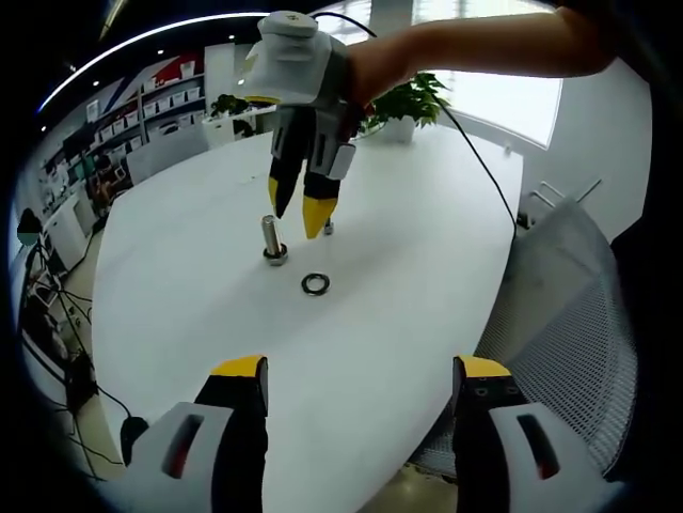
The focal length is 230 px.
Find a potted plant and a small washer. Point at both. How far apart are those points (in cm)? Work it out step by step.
Potted plant: at (409, 106), depth ~ 74.9 cm
Small washer: at (312, 277), depth ~ 27.8 cm
Offset across the image ~ 71.6 cm
Depth offset = 74.9 - 27.8 = 47.1 cm
Total distance = sqrt(offset across the image**2 + depth offset**2) = sqrt(71.6**2 + 47.1**2) = 85.7 cm
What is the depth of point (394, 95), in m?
0.726
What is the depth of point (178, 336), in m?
0.194
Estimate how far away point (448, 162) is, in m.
0.716
